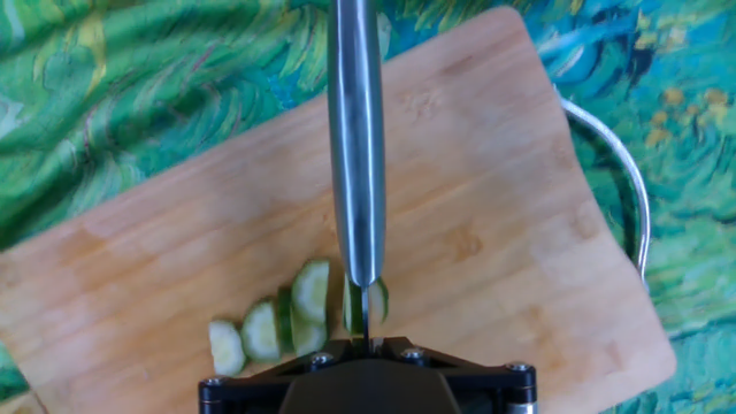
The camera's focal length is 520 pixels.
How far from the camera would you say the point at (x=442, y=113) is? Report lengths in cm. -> 28.1 centimetres
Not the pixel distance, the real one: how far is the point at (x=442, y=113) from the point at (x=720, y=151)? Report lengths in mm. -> 164 millimetres
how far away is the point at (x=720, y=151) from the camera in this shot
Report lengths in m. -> 0.298 metres
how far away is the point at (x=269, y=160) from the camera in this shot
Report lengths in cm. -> 28.4 centimetres
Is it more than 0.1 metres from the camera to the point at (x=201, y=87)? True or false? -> True
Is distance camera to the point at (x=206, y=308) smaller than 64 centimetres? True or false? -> True
